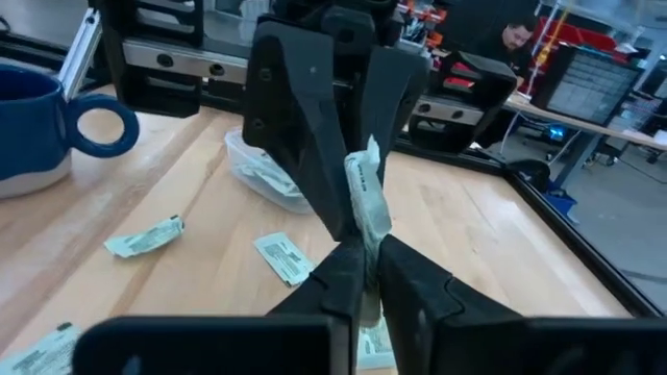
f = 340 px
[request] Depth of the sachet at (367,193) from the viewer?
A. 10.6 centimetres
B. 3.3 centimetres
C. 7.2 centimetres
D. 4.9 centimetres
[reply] A
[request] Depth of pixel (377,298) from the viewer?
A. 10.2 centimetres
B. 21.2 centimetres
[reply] A
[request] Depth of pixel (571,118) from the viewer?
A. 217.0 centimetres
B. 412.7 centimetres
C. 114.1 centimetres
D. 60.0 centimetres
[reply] A
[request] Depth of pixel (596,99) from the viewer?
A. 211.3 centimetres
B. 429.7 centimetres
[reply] A
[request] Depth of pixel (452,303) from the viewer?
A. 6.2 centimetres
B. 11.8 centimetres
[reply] A
